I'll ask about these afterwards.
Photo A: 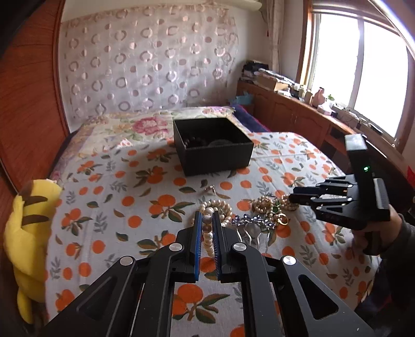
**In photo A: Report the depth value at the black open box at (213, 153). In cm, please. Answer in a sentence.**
The photo places the black open box at (213, 153) at a depth of 26.0 cm.

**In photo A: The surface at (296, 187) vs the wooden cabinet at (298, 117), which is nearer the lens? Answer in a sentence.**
Between the surface at (296, 187) and the wooden cabinet at (298, 117), the lens is nearest to the surface at (296, 187).

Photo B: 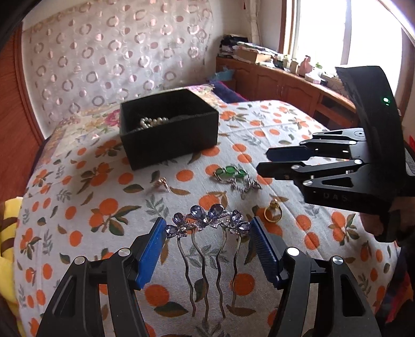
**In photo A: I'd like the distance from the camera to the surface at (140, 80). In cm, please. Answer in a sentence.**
The surface at (140, 80) lies at roughly 157.7 cm from the camera.

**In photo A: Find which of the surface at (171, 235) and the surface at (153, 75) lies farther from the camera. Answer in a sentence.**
Measured from the camera, the farther of the surface at (171, 235) and the surface at (153, 75) is the surface at (153, 75).

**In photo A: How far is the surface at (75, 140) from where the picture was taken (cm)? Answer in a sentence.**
The depth at the surface at (75, 140) is 75.1 cm.

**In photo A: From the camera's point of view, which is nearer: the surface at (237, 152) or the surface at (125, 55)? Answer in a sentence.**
Of the surface at (125, 55) and the surface at (237, 152), the one nearer the lens is the surface at (237, 152).

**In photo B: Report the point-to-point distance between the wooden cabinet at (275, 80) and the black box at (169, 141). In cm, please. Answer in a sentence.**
As the crow flies, the wooden cabinet at (275, 80) to the black box at (169, 141) is 151.6 cm.

